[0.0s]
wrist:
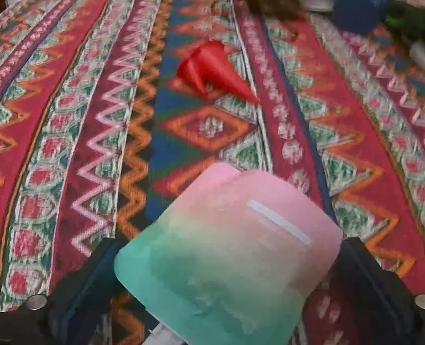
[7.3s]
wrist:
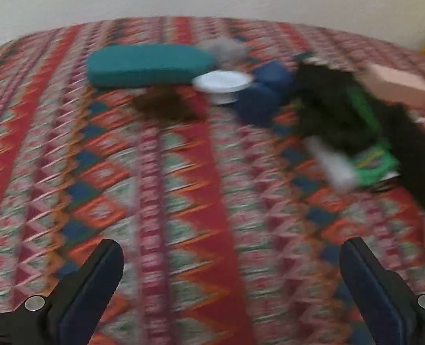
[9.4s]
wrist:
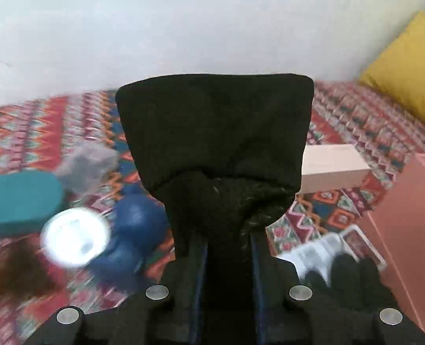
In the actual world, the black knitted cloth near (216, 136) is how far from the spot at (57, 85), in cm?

43.4

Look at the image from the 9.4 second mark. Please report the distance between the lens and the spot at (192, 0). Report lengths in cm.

35.4

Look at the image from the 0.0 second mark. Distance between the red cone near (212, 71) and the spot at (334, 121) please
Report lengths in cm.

8.6

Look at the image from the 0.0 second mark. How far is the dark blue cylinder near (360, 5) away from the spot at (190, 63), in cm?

20.2

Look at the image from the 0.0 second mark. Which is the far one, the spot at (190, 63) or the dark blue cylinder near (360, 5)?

dark blue cylinder near (360, 5)

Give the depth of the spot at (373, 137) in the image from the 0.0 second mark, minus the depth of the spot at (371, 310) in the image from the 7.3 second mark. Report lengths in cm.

7.6

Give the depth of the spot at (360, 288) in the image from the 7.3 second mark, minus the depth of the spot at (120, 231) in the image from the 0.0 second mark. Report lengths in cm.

-2.9

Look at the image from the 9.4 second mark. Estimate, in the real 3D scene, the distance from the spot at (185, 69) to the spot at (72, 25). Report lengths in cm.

23.6

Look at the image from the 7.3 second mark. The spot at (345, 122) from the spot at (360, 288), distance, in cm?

20.0

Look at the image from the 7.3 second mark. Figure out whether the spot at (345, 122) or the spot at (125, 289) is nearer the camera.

spot at (125, 289)

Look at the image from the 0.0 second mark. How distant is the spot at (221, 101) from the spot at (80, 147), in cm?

9.1

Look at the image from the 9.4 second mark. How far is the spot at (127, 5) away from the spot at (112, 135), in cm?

22.1

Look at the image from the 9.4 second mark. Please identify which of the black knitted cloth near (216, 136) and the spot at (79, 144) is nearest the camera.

black knitted cloth near (216, 136)

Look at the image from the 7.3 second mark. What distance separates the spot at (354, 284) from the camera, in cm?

8.3

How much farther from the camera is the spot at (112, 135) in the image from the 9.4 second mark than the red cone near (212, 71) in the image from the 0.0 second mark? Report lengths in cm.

19.0

